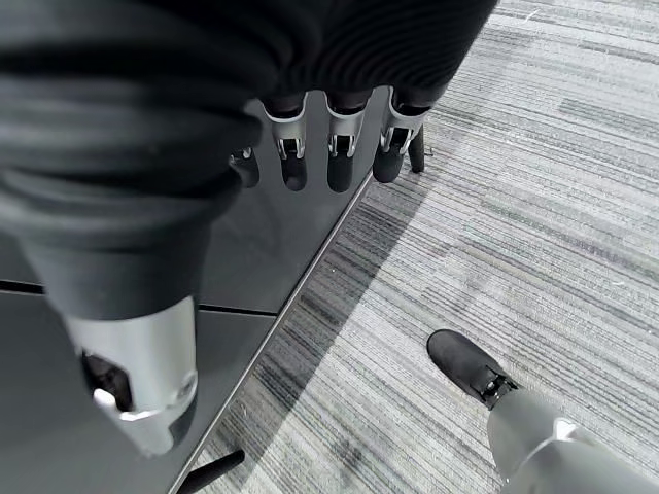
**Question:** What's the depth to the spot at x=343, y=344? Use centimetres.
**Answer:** 60.2 centimetres

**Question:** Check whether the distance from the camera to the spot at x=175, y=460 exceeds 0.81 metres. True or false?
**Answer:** false

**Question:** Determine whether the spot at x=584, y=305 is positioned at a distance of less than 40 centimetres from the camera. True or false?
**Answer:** false

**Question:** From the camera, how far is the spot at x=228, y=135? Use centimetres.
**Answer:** 6.2 centimetres

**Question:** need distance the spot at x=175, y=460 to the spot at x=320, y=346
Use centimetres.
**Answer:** 30.5 centimetres

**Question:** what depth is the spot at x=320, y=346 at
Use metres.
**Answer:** 0.619 metres

